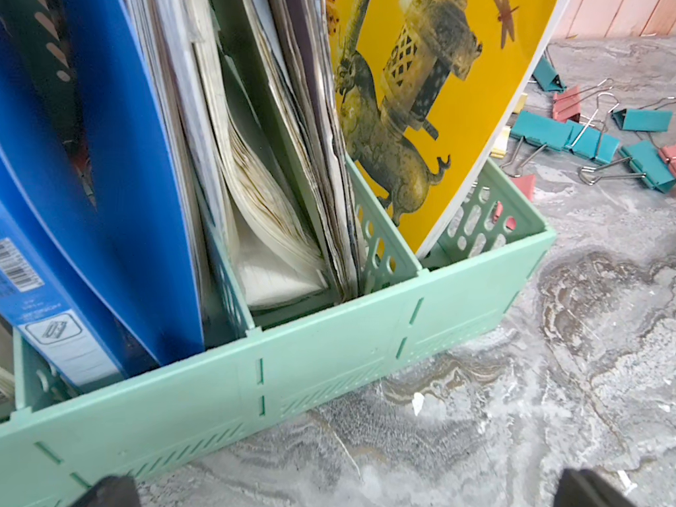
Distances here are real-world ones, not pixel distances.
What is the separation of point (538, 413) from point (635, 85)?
0.43 meters

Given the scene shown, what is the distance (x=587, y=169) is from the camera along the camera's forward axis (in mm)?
397

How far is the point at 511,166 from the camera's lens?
1.276ft

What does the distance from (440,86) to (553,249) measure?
0.543ft

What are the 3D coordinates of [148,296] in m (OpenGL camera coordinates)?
(-0.075, -0.016, -0.179)

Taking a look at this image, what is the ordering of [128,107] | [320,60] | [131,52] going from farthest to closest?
[320,60] → [128,107] → [131,52]

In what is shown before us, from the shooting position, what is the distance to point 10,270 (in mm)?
124

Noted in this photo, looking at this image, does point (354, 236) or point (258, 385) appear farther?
point (354, 236)

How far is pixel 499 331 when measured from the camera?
0.947 feet

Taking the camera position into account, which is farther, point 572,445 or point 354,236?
point 572,445

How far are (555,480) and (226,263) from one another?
0.20 meters

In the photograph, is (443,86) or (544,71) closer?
(443,86)

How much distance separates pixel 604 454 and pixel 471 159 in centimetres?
17.2

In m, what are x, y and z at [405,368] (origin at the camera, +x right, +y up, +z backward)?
(0.040, -0.063, -0.265)

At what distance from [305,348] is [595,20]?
64.1 centimetres

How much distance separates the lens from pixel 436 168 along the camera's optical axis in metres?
0.26

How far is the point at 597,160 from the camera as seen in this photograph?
0.40 metres

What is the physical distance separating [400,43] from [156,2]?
16.5cm

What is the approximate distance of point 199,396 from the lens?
18.3cm

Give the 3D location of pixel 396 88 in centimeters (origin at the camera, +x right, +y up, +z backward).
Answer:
(3.6, 9.5, -26.9)

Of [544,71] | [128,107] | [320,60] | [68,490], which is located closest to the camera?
[128,107]

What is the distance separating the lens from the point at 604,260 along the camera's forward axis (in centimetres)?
33.6

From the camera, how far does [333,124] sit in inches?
6.50
